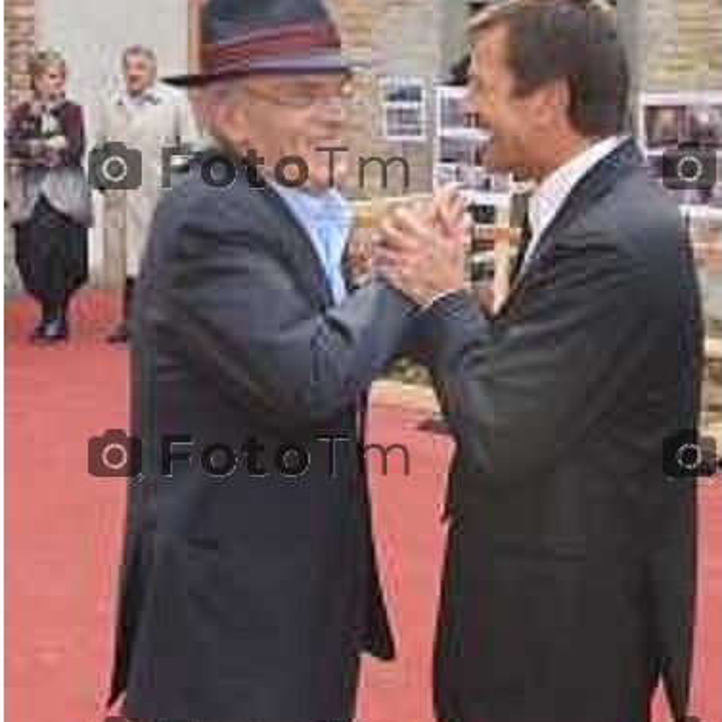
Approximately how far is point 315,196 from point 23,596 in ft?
7.90

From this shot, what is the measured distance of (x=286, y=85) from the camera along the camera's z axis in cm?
218

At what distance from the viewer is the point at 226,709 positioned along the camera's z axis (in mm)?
2221

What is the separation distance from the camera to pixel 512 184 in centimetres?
270

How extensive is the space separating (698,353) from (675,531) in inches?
8.8

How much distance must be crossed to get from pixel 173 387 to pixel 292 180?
28 cm

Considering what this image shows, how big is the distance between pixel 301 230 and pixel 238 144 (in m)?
0.13

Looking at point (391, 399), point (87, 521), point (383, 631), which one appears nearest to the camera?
point (383, 631)

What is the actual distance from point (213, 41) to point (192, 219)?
0.79 ft

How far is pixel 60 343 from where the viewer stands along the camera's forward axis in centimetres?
556

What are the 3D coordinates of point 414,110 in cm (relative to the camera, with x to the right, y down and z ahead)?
(10, -45, 330)

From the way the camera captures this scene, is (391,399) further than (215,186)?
Yes

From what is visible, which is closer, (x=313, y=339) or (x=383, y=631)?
(x=313, y=339)

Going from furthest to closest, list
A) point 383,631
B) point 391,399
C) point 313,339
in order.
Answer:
point 391,399, point 383,631, point 313,339

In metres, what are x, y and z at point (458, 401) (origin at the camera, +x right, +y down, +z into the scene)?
(0.11, 0.05, 2.10)

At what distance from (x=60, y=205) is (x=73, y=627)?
329cm

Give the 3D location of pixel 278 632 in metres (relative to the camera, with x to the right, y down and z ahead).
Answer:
(-0.10, 0.32, 2.22)

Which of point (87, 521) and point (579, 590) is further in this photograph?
point (87, 521)

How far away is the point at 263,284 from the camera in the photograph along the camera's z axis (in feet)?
6.82

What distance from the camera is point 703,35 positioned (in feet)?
17.9

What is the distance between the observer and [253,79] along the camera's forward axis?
7.16 ft

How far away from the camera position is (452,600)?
230 cm

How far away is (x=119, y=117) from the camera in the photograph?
3.97 m
